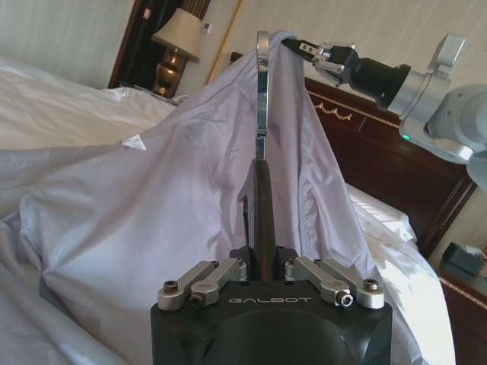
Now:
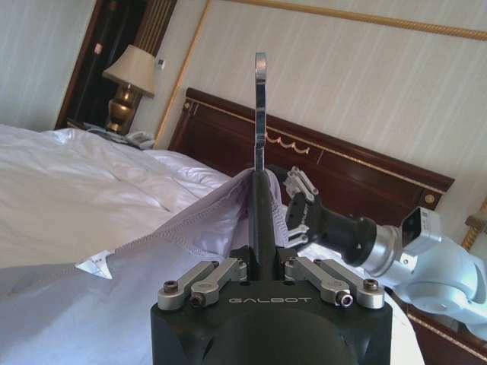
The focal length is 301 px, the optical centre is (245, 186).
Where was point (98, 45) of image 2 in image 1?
[147, 10]
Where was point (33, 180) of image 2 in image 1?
[99, 124]
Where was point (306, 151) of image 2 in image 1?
[348, 118]
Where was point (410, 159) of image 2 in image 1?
hidden
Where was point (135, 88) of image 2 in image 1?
[181, 52]
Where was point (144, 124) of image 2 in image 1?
[189, 88]
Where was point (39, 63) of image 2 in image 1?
[94, 28]
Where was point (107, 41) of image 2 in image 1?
[156, 6]
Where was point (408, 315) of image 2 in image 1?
[439, 279]
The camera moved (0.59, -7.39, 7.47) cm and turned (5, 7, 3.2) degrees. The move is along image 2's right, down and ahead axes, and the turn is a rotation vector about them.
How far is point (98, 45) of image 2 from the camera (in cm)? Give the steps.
In image 1: (147, 10)
Lens distortion: small
Corrected for the turn = (147, 10) rotated by (-5, -7, -3.2) degrees = (101, 43)
Shift in x = 101 − 98 = 3 px, too small to triangulate
Estimated depth ≈ 334.4 cm
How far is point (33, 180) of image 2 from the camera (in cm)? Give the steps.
In image 1: (99, 124)
Lens distortion: small
Corrected for the turn = (99, 124) rotated by (-5, -7, -3.2) degrees = (50, 157)
Shift in y = 157 − 180 = -23 px
Pixels from centre = 157 − 186 = -29 px
Depth = (focal length × move down − pixels from centre × move ahead) / shift = (301 × (-7.39) − (-29) × 7.47) / (-23) = (-2224.39 − (-216.63)) / (-23) = -2007.76 / (-23) = 87.3 cm
